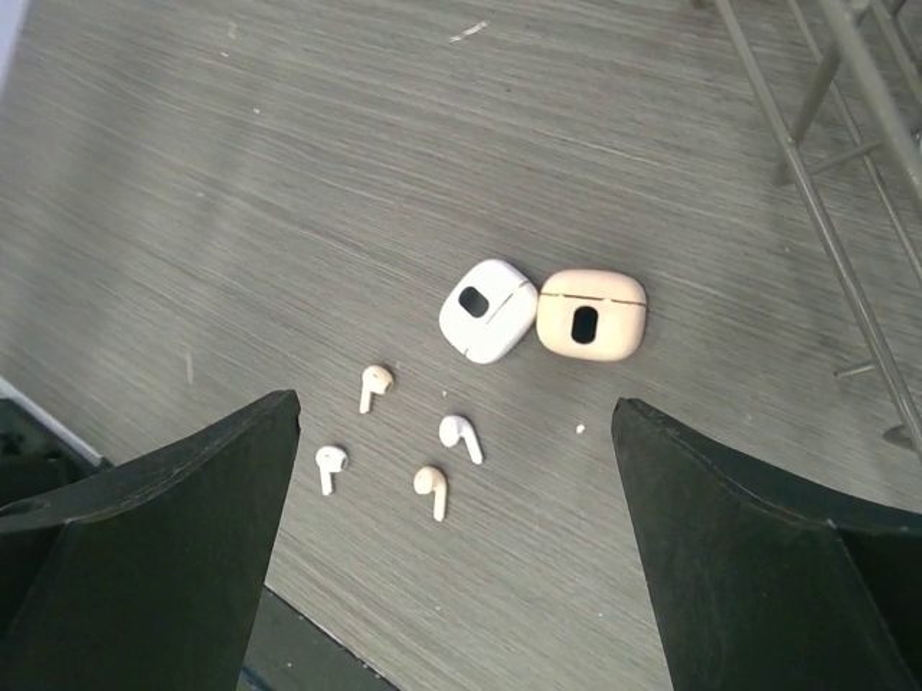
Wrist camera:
Question: If the gripper were to line up with the white charging case located at 487,313, would it shift left or right?
Options: right | left
Answer: right

Question: Moving forward 4.2 cm along where it's aimed, does the hand stay short of the white earbud located at 455,428?
Options: No | Yes
Answer: Yes

Question: Tell me the along-axis distance from the gripper's tips to the white charging case located at 487,313.
Options: 25 cm | 12 cm
Answer: 12 cm

